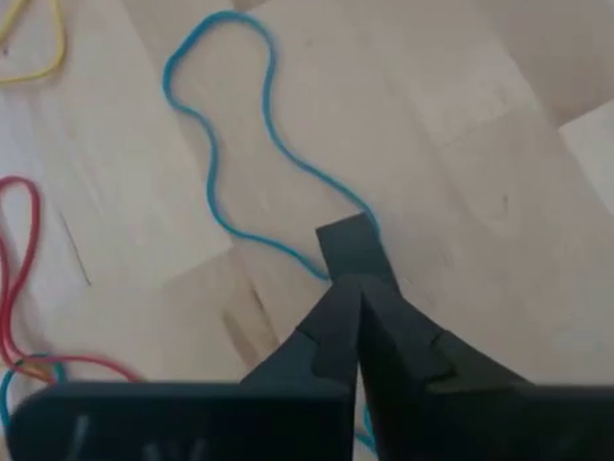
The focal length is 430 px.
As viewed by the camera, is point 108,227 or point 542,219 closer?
point 542,219

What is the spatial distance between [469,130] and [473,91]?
17 mm

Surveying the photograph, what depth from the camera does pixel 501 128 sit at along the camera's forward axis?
6.85 inches

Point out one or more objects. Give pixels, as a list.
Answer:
- red rubber band (8,262)
- yellow rubber band (21,46)
- blue rubber band (227,139)

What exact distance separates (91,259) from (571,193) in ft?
0.67

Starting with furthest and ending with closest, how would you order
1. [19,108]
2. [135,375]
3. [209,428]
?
[19,108] → [135,375] → [209,428]

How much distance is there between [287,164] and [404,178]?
5.0 cm

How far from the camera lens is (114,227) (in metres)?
0.19

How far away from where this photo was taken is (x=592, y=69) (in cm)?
17.2

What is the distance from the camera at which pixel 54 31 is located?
0.21 meters

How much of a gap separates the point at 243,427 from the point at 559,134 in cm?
18.3

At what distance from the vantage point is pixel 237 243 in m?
0.18

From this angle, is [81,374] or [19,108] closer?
[81,374]

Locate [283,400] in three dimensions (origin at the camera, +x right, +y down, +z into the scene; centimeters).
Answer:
(-0.2, 1.3, 3.4)

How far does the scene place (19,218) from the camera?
0.20 meters

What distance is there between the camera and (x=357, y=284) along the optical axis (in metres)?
0.10

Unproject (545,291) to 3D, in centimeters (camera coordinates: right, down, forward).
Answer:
(9.3, 2.4, 16.4)

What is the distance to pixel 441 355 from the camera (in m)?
0.07
